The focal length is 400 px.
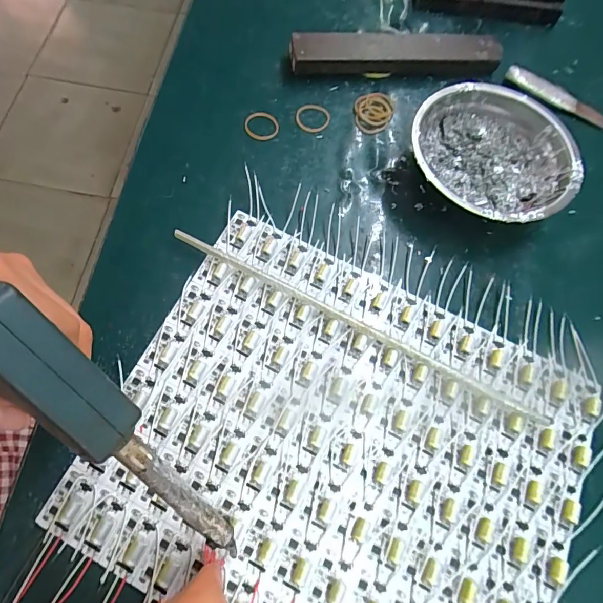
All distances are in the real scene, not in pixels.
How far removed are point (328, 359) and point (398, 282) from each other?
81 millimetres

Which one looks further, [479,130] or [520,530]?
[479,130]

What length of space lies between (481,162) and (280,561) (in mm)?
336

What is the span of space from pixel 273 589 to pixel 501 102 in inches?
15.54

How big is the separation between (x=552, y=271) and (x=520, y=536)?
0.19 metres

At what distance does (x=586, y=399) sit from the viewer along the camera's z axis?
29.3 centimetres

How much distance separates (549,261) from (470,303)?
8.2 cm

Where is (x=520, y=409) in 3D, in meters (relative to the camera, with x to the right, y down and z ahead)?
(0.145, 0.072, 0.284)

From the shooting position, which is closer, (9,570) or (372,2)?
(9,570)

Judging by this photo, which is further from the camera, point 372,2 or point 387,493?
point 372,2

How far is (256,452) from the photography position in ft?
0.83

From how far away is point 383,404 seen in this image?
0.904 feet

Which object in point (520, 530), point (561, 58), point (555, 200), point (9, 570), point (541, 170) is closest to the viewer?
point (9, 570)

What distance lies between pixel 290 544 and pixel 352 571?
39 millimetres

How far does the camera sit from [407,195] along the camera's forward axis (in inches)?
13.31

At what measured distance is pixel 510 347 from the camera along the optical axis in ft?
0.99

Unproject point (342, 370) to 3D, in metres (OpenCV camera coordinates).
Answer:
(0.027, 0.047, 0.280)

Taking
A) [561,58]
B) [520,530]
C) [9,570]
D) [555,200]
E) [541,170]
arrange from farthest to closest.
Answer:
1. [561,58]
2. [541,170]
3. [555,200]
4. [520,530]
5. [9,570]

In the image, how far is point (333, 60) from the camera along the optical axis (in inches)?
14.03

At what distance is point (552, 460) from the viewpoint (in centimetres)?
27.8

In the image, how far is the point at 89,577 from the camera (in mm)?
220

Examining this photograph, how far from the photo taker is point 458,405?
11.09 inches

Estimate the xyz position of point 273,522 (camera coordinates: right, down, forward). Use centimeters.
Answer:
(-1.8, 13.2, 24.3)
